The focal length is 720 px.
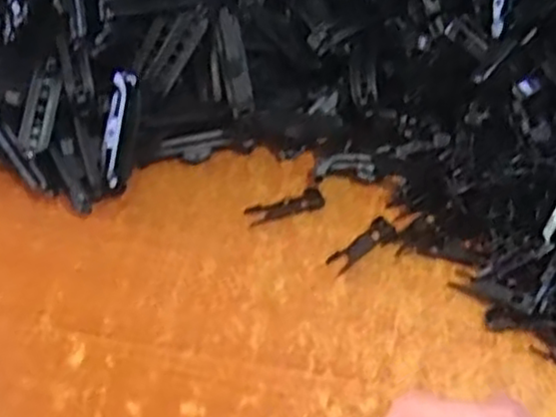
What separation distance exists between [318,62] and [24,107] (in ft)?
0.68

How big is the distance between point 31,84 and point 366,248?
0.823 feet

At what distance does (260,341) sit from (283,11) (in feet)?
0.79

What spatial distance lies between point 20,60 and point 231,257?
20.2 centimetres

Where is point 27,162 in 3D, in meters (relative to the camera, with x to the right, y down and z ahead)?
(-0.166, -0.031, 0.481)

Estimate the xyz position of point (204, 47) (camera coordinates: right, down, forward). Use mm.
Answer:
(-51, -112, 501)

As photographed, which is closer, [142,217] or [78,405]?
[78,405]

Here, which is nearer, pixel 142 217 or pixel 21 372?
pixel 21 372

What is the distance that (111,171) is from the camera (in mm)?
479

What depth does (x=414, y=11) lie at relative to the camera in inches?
20.50

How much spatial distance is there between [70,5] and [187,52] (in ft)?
0.29

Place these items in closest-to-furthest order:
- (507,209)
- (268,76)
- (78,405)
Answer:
(78,405) → (507,209) → (268,76)

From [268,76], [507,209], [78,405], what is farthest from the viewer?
[268,76]

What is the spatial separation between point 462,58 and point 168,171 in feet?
0.73

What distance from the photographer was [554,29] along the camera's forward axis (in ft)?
1.59

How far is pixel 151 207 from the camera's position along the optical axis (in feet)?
1.61

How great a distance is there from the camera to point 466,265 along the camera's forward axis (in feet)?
1.56

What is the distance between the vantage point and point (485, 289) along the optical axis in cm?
45.9

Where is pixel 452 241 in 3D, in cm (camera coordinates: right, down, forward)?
(11.7, 2.2, 48.3)

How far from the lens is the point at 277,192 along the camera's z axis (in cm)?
50.7

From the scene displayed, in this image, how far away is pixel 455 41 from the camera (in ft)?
1.64

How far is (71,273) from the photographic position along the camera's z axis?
17.77 inches

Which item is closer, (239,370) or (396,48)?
(239,370)
